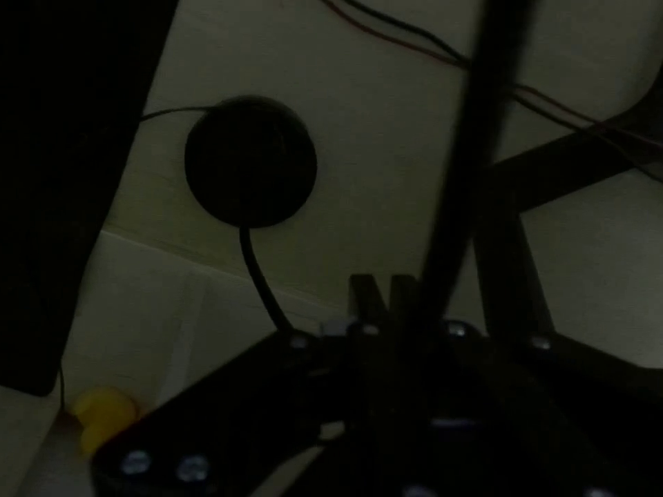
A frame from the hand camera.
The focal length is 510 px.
greater camera distance (pixel (x=191, y=345), pixel (x=102, y=388)) = pixel (x=102, y=388)
pixel (x=525, y=99) range from camera (centimeters) = 45.4
pixel (x=45, y=417) distance to camera (centimeters) = 55.1
range to pixel (x=65, y=446) (centimeters) = 54.2
distance from camera to pixel (x=408, y=249) (centimeters) = 52.0
depth at pixel (x=623, y=252) (centimeters) = 53.6
